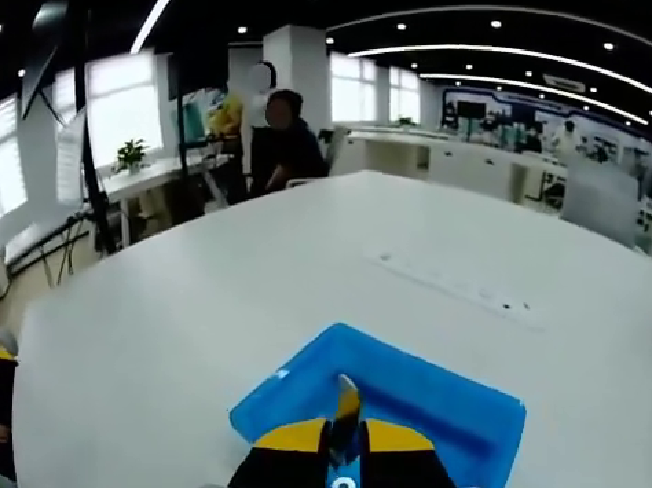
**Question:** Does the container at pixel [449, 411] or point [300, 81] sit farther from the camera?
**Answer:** Point [300, 81]

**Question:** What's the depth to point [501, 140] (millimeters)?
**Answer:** Roughly 4077 mm

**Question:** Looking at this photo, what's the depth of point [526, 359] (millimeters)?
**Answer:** Roughly 236 mm

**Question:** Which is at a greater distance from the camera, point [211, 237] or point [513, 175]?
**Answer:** Point [513, 175]

